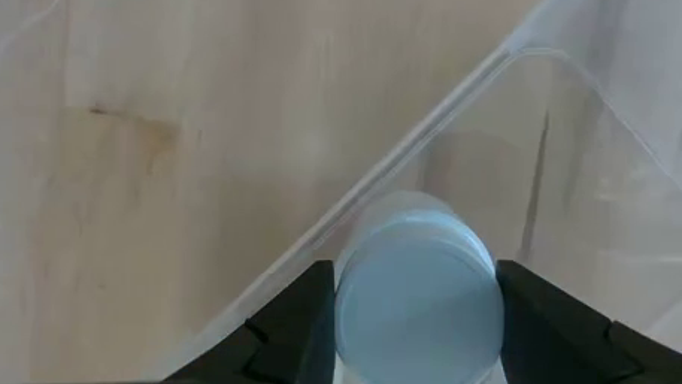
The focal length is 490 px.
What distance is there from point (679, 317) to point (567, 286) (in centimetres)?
4.9

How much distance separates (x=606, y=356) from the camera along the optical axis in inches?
2.43

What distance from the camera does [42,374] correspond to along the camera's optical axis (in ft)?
0.622

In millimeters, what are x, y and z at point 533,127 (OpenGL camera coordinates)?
(72, 24, -177)

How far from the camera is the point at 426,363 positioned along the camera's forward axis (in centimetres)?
9.3

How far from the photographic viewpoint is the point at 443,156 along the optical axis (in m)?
0.179

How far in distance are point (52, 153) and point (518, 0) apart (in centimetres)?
17.8

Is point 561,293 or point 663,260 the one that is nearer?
point 561,293

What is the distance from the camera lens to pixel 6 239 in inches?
7.34

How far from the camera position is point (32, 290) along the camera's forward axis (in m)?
0.187

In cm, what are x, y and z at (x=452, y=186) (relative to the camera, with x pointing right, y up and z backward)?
(4.2, 0.2, -18.0)

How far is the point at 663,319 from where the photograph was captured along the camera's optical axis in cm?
18.1

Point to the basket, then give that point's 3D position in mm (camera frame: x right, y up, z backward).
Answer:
(606, 193), at (102, 0, -178)

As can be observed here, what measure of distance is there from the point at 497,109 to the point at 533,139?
18 millimetres

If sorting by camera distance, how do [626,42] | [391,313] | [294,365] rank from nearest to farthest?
[294,365]
[391,313]
[626,42]

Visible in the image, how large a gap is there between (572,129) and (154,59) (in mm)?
155

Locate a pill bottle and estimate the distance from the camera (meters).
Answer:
[420,317], 0.093 meters

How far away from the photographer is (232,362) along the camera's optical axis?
0.063 meters

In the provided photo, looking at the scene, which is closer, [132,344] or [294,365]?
[294,365]
